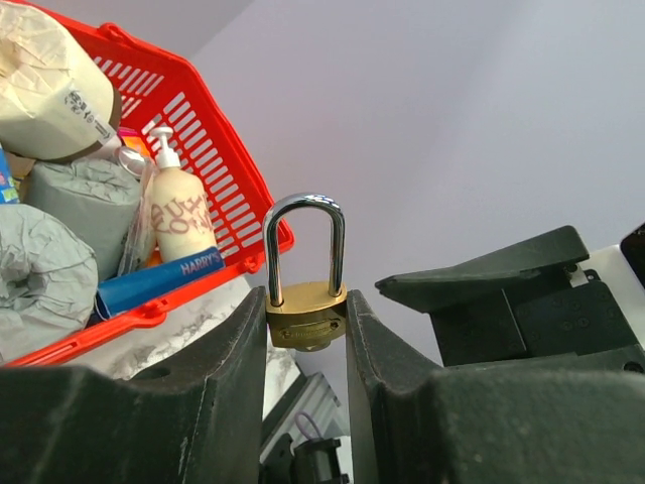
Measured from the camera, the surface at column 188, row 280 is 17.2 inches away.
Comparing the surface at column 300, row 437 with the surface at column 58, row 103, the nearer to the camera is the surface at column 58, row 103.
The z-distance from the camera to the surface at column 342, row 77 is 29.9 inches.
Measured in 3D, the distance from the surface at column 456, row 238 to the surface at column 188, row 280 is 19.9 inches.
